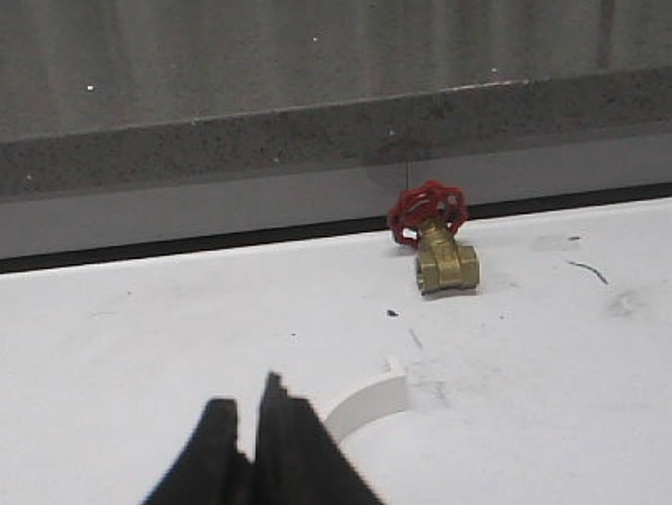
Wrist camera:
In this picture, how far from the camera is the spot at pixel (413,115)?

The depth is 550 mm.

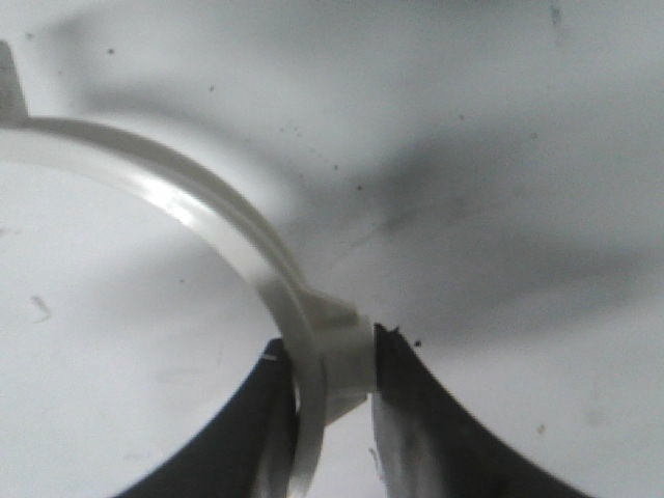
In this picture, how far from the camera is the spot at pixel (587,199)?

The depth is 146 mm.

